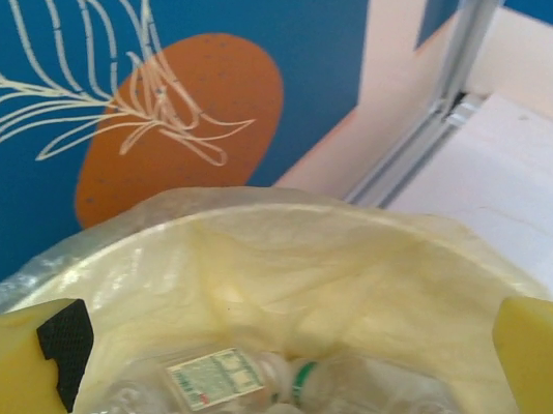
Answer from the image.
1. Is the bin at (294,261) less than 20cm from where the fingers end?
yes
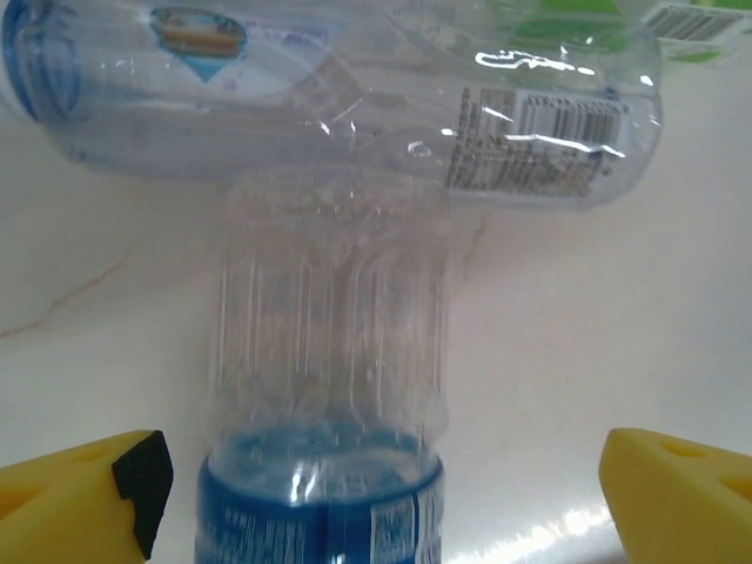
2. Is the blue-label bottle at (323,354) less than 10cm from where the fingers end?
yes
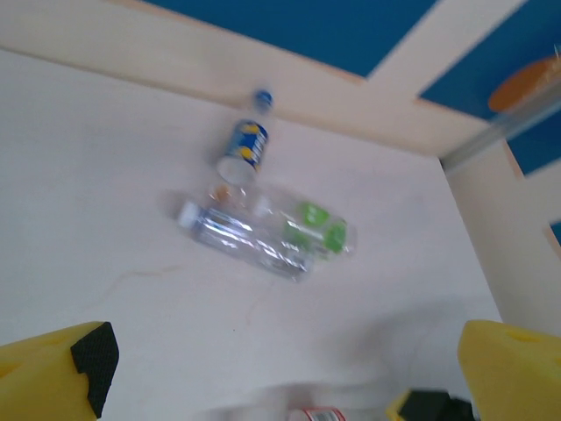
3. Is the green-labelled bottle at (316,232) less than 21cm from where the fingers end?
no
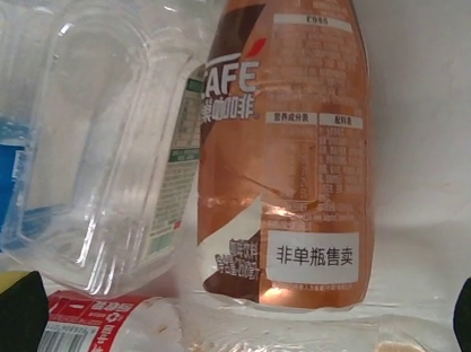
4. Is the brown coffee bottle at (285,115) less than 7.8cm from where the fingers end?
yes
